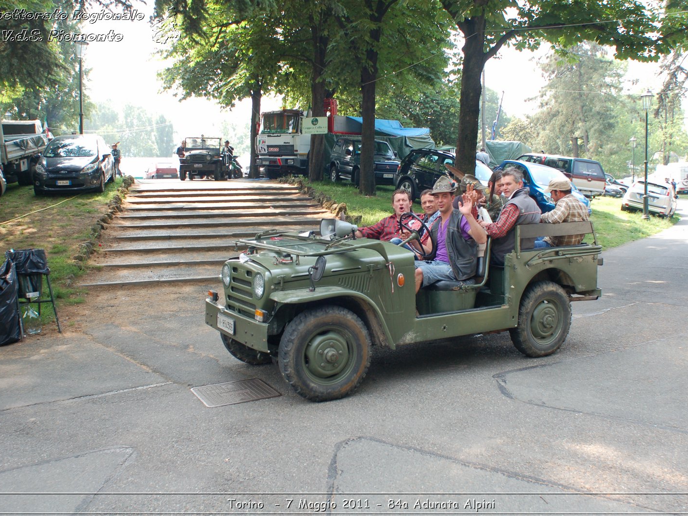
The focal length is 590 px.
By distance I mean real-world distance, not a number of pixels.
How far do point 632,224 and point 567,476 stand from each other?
19.2 meters

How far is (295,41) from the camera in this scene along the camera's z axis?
20905 mm

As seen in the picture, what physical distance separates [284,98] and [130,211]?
18352 mm

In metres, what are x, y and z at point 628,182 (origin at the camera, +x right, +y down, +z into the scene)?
(25.52, -6.76, 52.22)

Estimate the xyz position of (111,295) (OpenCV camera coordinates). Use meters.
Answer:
(-3.77, 0.61, 9.71)

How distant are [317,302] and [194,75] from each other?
25.2m

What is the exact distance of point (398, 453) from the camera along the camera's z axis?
13.4 feet

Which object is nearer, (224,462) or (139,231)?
(224,462)

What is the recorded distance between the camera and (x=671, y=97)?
139ft

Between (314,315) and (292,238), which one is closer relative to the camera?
(314,315)

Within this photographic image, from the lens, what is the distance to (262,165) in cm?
2472

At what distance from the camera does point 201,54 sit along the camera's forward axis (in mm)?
25839

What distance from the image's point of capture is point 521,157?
26.3m

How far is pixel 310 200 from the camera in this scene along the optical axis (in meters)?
16.7

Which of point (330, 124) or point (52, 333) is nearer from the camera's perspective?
point (52, 333)

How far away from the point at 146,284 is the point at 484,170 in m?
12.1

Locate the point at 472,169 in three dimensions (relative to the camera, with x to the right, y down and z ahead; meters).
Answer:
(3.23, -2.20, 14.69)

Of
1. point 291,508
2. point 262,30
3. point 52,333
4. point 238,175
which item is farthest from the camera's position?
point 238,175

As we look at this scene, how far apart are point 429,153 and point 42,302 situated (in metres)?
13.4

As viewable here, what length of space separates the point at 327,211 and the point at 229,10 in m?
5.65

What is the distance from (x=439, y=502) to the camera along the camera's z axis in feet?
11.4

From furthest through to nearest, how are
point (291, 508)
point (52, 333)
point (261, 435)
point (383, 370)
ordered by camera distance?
point (52, 333), point (383, 370), point (261, 435), point (291, 508)

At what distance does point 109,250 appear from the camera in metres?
11.8
